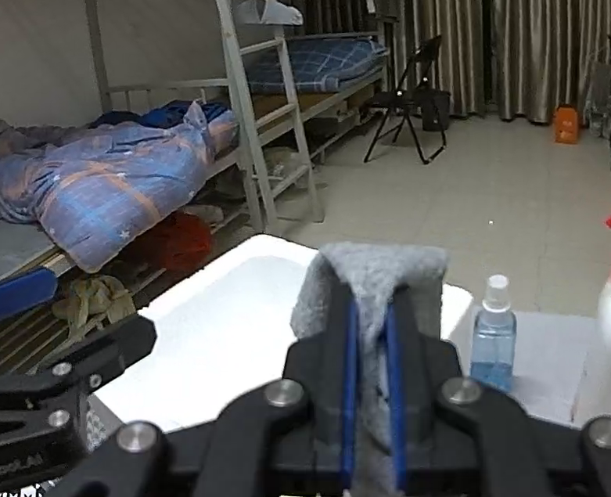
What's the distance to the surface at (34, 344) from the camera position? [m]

Approximately 1.535 meters.

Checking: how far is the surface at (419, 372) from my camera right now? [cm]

About 8.6 centimeters from the camera.

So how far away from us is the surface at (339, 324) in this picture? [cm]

10.2 centimeters or so.

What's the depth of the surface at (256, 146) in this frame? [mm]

Looks like 1868 millimeters.

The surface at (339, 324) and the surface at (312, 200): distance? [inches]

Best guess: 88.9 inches.

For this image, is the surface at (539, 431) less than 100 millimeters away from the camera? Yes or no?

yes

